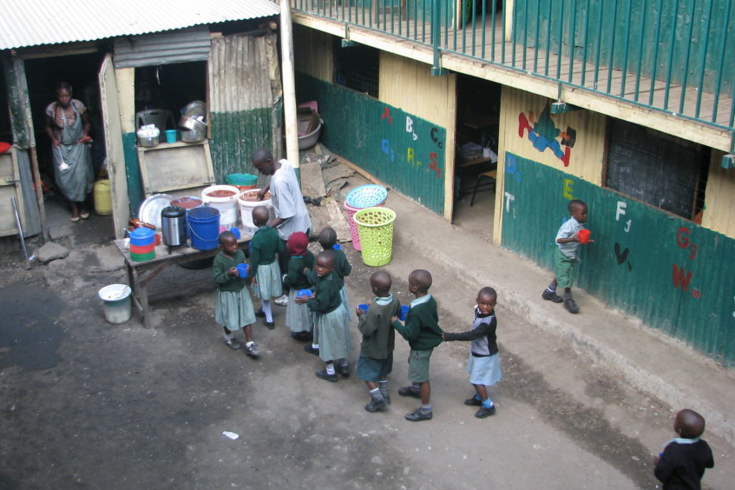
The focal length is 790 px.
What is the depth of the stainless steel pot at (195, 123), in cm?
1177.3
